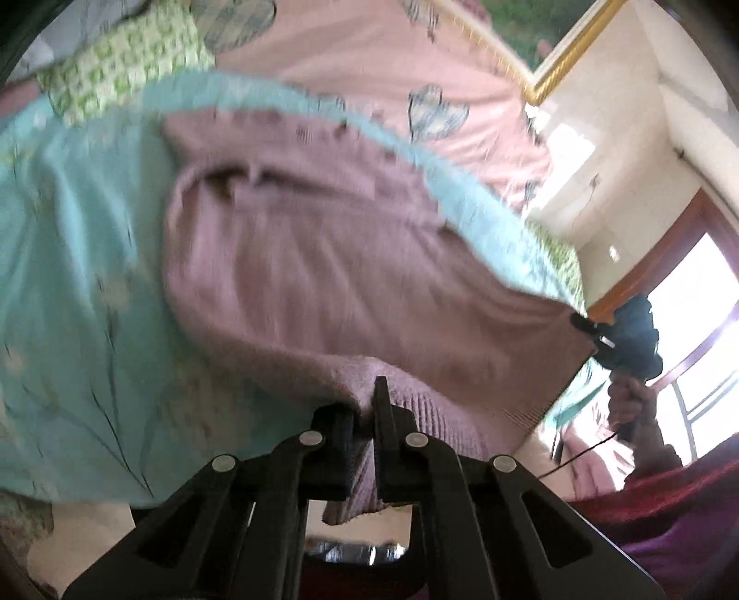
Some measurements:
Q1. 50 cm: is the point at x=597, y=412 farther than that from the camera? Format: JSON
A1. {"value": true}

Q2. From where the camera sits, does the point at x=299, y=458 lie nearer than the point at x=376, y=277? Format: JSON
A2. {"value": true}

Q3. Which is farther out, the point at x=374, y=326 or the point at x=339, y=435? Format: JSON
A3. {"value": "point at x=374, y=326"}

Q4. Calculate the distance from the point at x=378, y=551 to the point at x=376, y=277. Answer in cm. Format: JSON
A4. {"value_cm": 44.0}

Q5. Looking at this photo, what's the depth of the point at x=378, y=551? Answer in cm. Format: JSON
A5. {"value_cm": 34.5}

